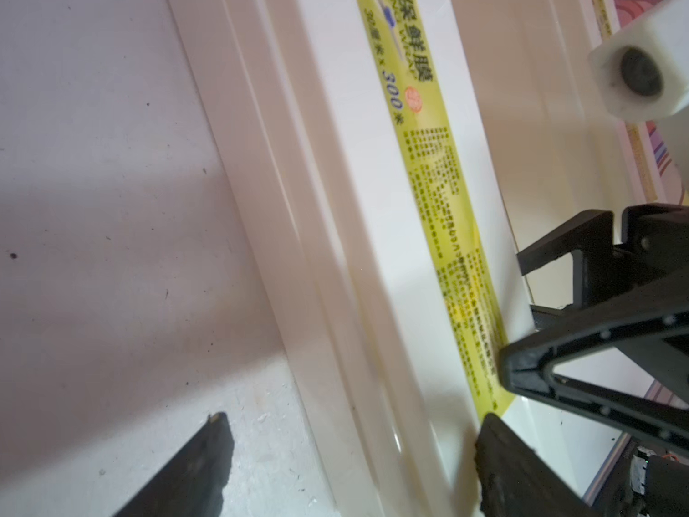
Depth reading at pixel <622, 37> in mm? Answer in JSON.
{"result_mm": 103}
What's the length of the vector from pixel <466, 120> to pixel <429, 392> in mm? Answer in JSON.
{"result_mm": 91}
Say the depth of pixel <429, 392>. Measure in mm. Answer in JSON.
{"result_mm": 88}
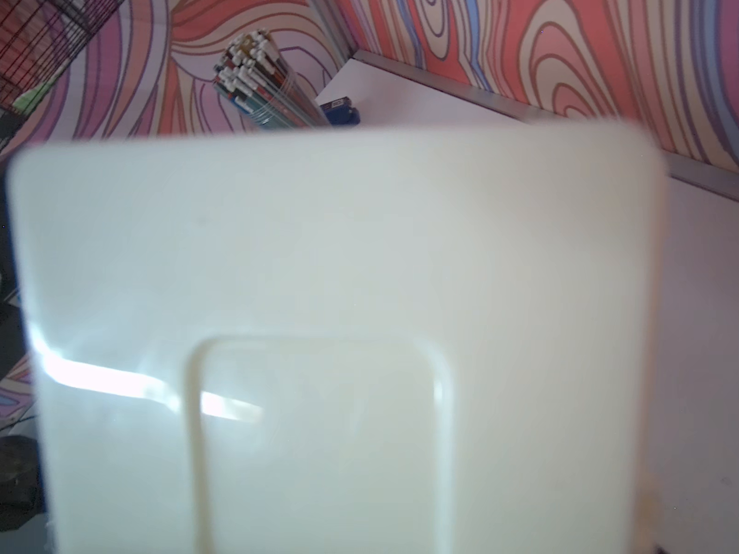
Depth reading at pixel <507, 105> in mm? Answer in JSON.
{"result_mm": 395}
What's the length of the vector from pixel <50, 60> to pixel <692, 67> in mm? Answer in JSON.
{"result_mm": 743}
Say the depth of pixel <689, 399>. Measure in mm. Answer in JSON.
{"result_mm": 217}
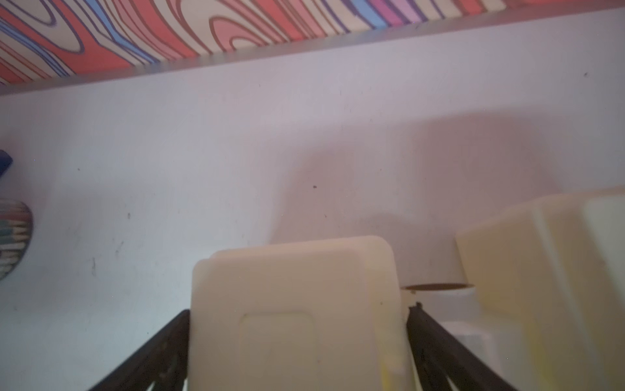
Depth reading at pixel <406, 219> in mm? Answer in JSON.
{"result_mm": 179}
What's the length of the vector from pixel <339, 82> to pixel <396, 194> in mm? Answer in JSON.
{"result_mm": 123}
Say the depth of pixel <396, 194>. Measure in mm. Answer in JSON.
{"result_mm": 186}
